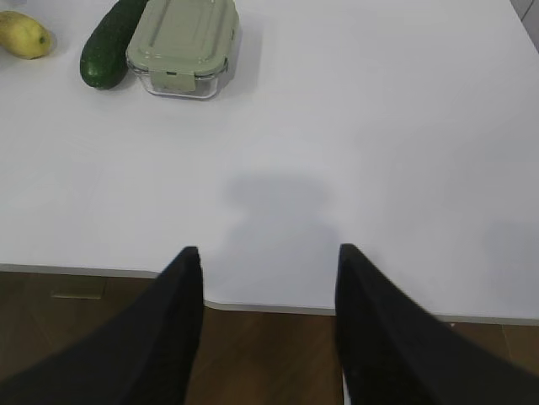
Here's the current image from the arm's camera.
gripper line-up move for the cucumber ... Left by 17 cm, up by 1 cm.
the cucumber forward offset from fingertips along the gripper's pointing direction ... 36 cm.
